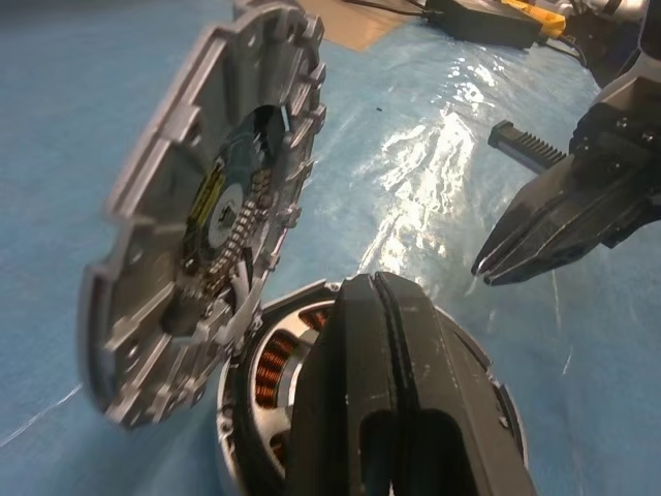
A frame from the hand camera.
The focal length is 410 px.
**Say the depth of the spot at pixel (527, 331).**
Estimated at 0.228 m.

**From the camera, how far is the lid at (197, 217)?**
Estimated at 0.074 m.

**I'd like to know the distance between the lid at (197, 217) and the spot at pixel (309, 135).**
Around 0.059 m, point to point.

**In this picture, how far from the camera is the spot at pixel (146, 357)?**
0.074 m or so.

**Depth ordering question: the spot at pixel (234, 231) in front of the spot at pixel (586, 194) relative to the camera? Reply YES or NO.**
YES

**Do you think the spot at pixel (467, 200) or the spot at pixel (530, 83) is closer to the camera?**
The spot at pixel (467, 200) is nearer the lens.

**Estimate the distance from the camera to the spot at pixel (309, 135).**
I'd estimate 0.123 m.

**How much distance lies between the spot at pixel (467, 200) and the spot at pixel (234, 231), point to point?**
About 0.231 m apart.

